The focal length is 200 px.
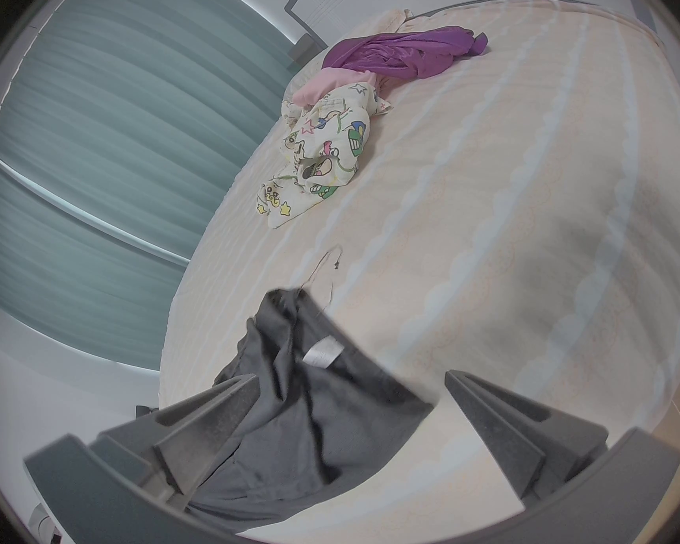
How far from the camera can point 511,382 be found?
0.264ft

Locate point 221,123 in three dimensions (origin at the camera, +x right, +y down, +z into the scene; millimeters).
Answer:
(-811, -1011, 1094)

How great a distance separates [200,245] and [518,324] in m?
1.364

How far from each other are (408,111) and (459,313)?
0.903 ft

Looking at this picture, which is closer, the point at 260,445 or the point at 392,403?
the point at 392,403

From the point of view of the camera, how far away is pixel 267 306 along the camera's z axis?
237 millimetres

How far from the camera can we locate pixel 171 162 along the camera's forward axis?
3.482 ft

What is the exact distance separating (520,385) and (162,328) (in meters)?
2.491

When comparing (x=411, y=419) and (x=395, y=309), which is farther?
(x=395, y=309)

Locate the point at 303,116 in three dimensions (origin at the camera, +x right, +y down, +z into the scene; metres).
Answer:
(-0.066, -0.275, 0.309)

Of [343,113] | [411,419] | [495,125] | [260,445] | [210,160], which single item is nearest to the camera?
[411,419]

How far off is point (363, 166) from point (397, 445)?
0.283 metres

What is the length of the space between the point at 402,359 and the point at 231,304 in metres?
0.349

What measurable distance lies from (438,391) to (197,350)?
1.844 feet

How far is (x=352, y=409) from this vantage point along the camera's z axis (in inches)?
4.99

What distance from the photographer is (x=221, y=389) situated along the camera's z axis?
6.8 cm

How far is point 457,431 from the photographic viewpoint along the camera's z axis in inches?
3.42

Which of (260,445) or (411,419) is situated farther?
(260,445)

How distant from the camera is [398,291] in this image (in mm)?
155

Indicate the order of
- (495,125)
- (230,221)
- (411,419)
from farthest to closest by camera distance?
(230,221) → (495,125) → (411,419)

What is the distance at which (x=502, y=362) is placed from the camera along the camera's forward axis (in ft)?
0.288

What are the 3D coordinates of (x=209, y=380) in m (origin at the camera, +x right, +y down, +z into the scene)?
(-0.263, 0.215, 0.341)

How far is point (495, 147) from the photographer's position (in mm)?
133
